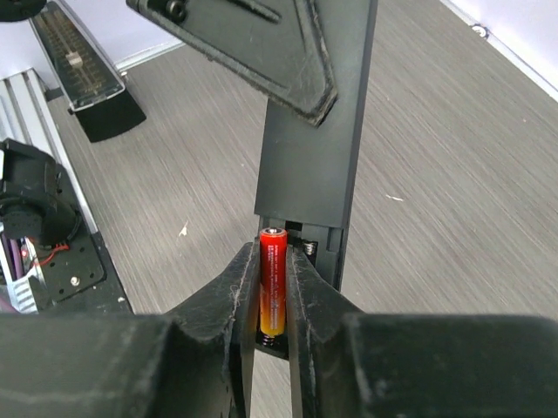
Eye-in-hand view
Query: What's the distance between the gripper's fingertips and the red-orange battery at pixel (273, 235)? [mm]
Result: approx. 14 millimetres
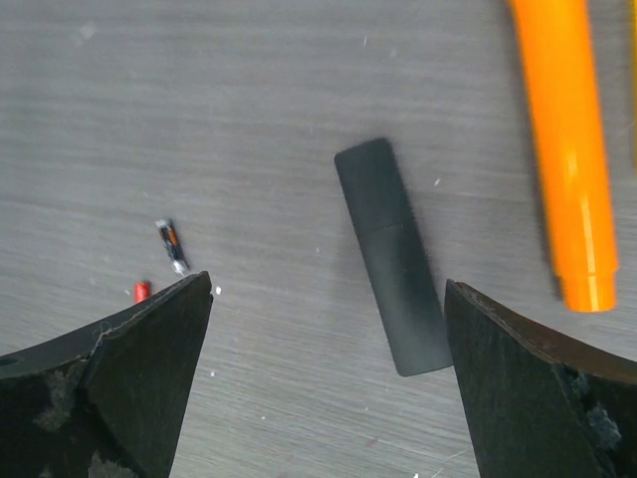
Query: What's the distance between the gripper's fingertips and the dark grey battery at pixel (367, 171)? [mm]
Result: approx. 146 millimetres
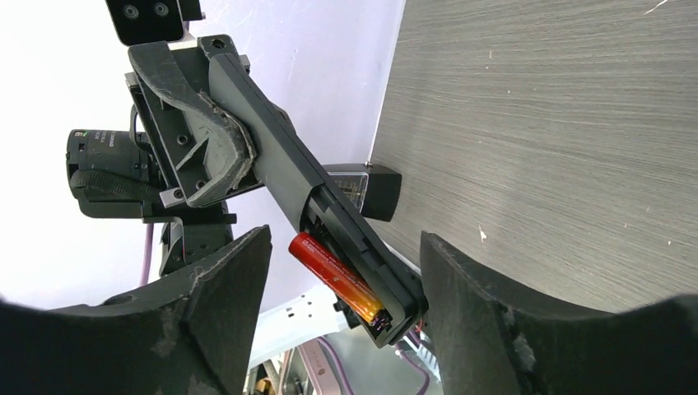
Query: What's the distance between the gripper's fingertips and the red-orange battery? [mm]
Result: approx. 21 millimetres
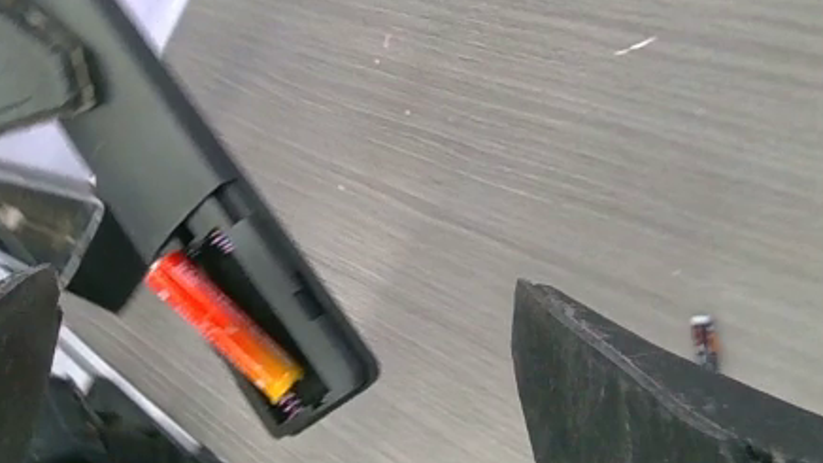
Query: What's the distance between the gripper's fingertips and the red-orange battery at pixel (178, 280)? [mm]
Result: approx. 50 millimetres
